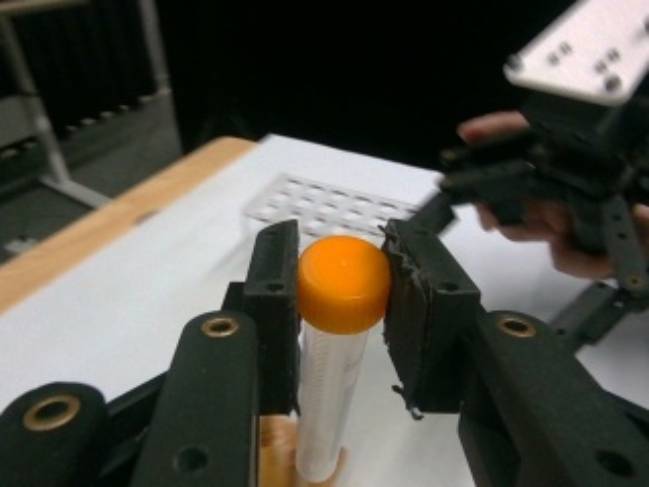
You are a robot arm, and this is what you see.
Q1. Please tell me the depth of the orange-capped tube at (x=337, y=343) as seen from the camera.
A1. 10.0 centimetres

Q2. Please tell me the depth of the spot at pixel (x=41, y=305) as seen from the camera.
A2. 38.8 centimetres

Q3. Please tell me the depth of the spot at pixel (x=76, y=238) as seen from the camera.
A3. 50.1 centimetres

